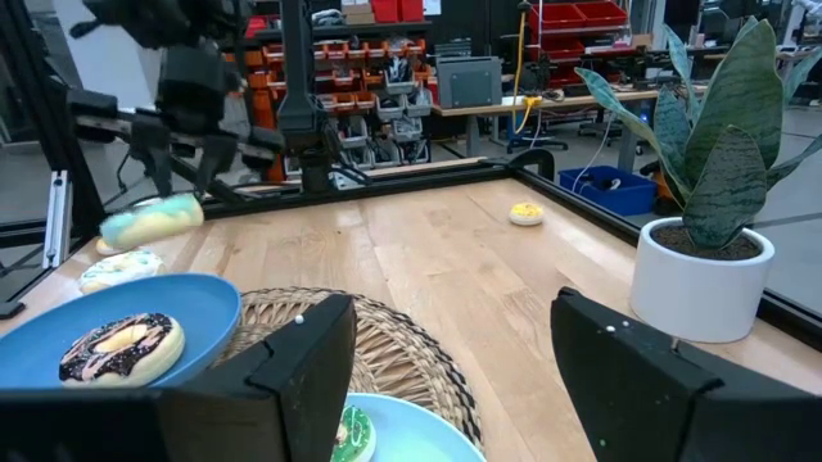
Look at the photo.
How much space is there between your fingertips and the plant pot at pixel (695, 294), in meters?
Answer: 0.31
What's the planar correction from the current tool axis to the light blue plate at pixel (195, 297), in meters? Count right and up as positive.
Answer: -0.23, -0.14
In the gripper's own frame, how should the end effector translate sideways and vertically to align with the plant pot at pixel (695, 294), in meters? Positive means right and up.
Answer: 0.21, -0.10
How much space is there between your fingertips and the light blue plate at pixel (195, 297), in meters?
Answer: 0.38
